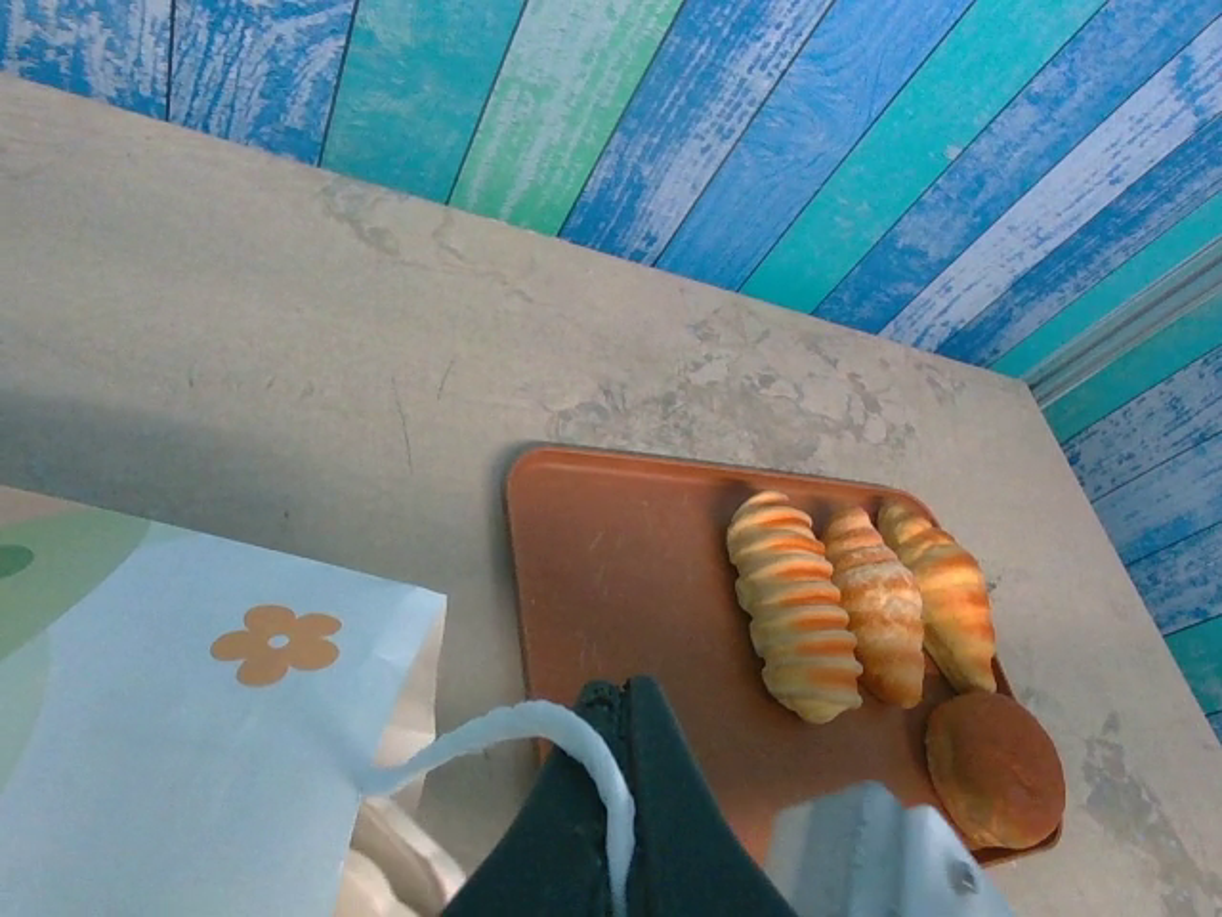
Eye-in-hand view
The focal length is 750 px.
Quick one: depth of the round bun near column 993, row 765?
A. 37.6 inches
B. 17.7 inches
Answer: B
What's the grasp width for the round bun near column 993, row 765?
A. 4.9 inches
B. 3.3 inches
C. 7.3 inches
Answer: B
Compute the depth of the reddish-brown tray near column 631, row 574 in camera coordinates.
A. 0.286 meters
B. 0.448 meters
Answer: B
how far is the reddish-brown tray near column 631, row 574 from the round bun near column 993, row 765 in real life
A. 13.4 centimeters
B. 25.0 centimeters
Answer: B
